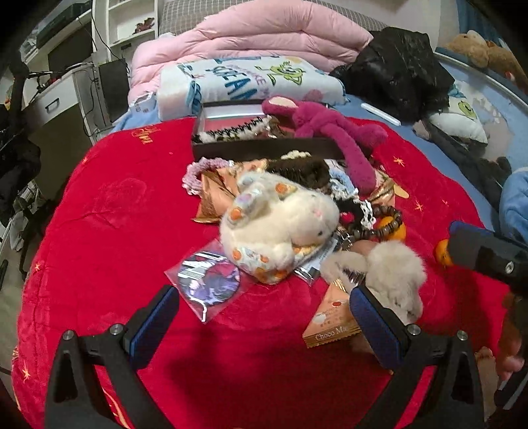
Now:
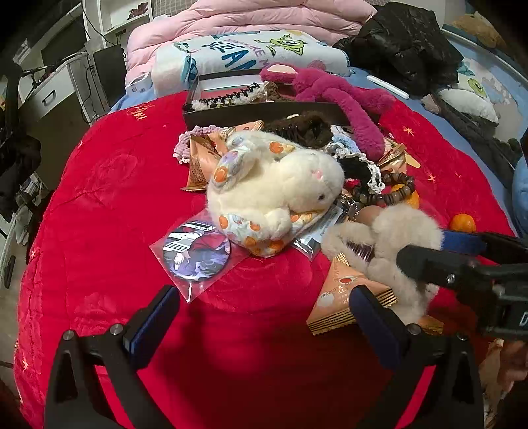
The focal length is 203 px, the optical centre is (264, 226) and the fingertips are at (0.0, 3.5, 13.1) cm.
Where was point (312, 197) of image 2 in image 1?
[312, 233]
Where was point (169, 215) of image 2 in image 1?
[182, 244]
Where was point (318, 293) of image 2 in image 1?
[313, 313]
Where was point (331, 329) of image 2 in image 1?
[323, 343]
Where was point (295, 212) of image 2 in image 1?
[297, 245]
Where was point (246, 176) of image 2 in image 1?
[257, 215]
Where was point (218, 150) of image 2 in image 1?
[226, 185]
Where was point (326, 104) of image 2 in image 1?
[324, 140]
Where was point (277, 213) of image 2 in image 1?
[283, 247]
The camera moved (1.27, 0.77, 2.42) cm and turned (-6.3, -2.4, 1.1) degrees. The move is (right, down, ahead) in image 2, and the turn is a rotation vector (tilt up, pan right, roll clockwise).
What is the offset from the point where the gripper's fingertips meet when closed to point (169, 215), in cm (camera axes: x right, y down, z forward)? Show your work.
In image 1: (182, 244)
Lens distortion: too large to triangulate
Depth by eye: about 17.3 cm
Right of the camera: about -8.8 cm
Down from the camera: about -1.0 cm
From the fingertips = (right, down, depth) - fingertips = (-8.8, -1.0, 17.3) - (0.0, 3.5, 13.1) = (-8.8, -4.5, 4.2) cm
Is that point where the fingertips would close? no
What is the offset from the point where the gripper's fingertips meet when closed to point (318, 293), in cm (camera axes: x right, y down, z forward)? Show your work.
In image 1: (313, 313)
Lens distortion: small
With the camera's turn undone = (313, 313) rotated by (6.3, 2.4, -1.1) degrees = (321, 287)
Shift in y = 287 - 293 = -6 px, too small to triangulate
Depth by eye: about 13.8 cm
Right of the camera: about 3.9 cm
Down from the camera: about 4.8 cm
From the fingertips = (right, down, depth) - fingertips = (3.9, 4.8, 13.8) - (0.0, 3.5, 13.1) = (3.9, 1.3, 0.7) cm
Is that point where the fingertips would close? maybe
